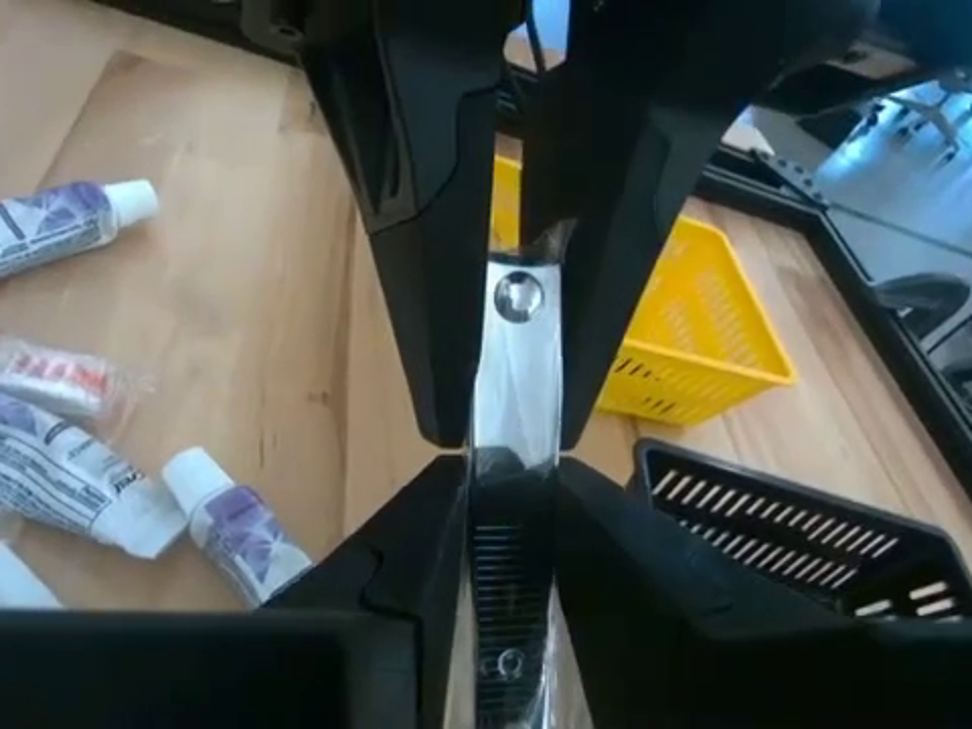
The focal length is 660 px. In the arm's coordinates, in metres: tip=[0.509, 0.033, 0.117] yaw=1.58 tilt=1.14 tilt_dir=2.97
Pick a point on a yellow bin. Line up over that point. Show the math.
Yellow bin: at (697, 381)
Spot straight below the gripper: (520, 481)
Error right in the picture ≈ 0.138 m
Error up in the picture ≈ 0.139 m
Picture right, in the arm's axes = (cos(yaw), sin(yaw)) = (cos(1.58), sin(1.58)) = (-0.009, 1.000)
Picture up, in the arm's axes = (-sin(yaw), cos(yaw)) = (-1.000, -0.009)
Move = error right × picture right + error up × picture up = 0.138 × (-0.009, 1.000) + 0.139 × (-1.000, -0.009) = (-0.140, 0.137) m
New position = tip + move = (0.509, 0.033) + (-0.140, 0.137) = (0.369, 0.170) m
Length of the move = √((-0.140)² + 0.137²) = 0.196 m
Lined up to begin with (within 0.02 m)? 0.196 ≥ 0.02, so no
